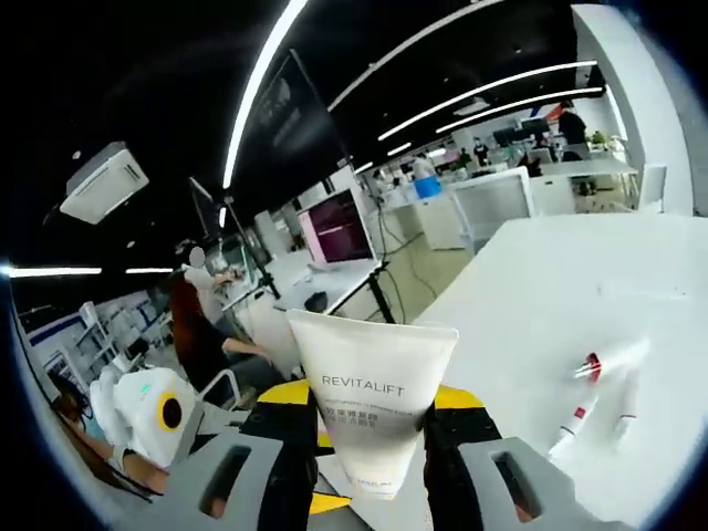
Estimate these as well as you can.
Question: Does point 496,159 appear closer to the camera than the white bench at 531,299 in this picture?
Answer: No

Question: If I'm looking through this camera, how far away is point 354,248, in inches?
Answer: 27.7 in

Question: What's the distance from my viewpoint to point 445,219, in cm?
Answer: 265.1 cm

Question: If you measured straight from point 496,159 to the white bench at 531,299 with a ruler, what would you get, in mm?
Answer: 5095 mm

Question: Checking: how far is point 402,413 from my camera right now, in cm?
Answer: 8.1 cm

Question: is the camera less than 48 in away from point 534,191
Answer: No

